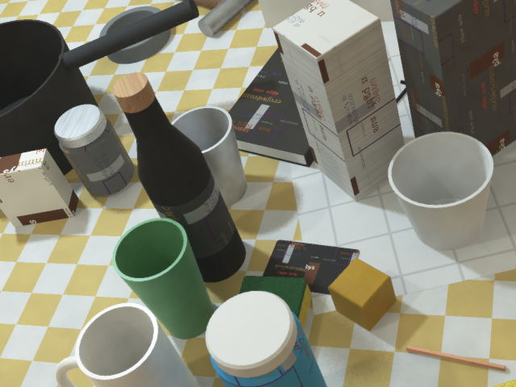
the jar located at (260, 344) depth from viewpoint: 21.2 in.
the spot at (405, 374) distance from viewpoint: 26.0 in.
the block located at (363, 293) depth from viewpoint: 26.7 in.
the cup located at (170, 287) distance from lens: 26.7 in.
d(the block located at (363, 293), the box located at (35, 189)): 15.4 in.
the box located at (35, 189) camera range: 34.1 in.
nearer the camera, the spot at (6, 101) or the spot at (259, 117): The spot at (259, 117).
deeper of the spot at (405, 185) and the spot at (274, 349): The spot at (405, 185).
